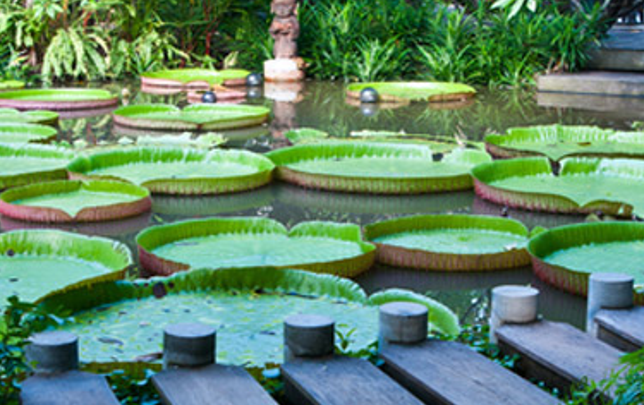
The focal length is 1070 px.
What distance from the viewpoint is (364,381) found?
2.27 meters

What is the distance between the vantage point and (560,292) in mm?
4056

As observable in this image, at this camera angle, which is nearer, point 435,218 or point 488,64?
point 435,218

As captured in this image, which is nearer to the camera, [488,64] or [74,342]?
[74,342]

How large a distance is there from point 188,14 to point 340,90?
8.83 ft

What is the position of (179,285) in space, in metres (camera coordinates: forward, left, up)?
(3.52, 0.47, -0.27)

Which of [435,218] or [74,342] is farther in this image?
[435,218]

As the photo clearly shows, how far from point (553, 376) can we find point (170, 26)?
10934mm

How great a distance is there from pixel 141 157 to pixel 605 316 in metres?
4.12

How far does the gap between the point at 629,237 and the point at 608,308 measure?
6.01ft

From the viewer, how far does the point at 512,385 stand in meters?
2.25

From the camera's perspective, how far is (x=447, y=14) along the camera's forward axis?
12.6 m

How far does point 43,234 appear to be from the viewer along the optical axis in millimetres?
4079

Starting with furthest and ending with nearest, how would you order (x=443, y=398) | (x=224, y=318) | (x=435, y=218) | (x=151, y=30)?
(x=151, y=30) > (x=435, y=218) > (x=224, y=318) > (x=443, y=398)

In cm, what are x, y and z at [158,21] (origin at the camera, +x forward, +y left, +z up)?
(1244, 187, 208)

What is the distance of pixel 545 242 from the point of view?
166 inches

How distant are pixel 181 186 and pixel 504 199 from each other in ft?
5.60

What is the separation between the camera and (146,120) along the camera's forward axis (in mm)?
7983

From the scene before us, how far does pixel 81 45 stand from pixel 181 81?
1.23m

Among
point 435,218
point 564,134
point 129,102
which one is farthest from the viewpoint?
point 129,102

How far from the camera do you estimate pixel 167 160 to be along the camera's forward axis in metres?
6.37

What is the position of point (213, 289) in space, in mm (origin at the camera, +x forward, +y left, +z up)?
(3559, 360, -289)

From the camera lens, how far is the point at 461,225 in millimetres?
4715
